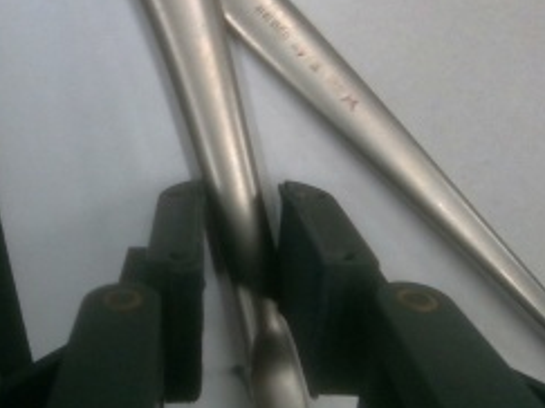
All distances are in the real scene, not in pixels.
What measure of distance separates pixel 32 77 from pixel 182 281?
0.209 feet

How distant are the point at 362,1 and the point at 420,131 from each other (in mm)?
32

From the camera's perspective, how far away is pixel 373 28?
0.112m

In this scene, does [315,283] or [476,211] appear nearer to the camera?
[315,283]

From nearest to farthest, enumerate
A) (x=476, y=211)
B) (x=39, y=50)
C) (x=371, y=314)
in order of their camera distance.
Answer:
1. (x=371, y=314)
2. (x=39, y=50)
3. (x=476, y=211)

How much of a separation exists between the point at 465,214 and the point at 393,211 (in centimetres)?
1.6

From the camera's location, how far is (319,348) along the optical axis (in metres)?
0.078

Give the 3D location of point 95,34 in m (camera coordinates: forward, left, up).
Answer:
(0.102, 0.039, 0.038)

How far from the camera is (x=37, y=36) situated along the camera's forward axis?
0.100 meters

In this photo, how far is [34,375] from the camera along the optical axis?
0.061 meters

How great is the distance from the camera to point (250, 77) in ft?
0.349

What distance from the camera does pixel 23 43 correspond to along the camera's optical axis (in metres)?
0.100

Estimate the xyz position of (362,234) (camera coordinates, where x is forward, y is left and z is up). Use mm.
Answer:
(118, -20, -7)

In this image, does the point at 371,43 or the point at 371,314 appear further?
the point at 371,43

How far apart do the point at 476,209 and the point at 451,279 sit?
17 millimetres

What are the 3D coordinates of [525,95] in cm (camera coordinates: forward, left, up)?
(12.0, -5.7, 2.5)

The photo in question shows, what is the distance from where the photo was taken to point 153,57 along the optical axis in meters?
0.105

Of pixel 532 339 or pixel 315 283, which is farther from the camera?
pixel 532 339

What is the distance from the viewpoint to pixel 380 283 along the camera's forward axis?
0.077 m

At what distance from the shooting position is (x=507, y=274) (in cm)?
12.2

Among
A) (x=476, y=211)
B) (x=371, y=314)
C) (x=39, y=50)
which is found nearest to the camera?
(x=371, y=314)

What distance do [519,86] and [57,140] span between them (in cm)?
10.6

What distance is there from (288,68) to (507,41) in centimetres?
5.0
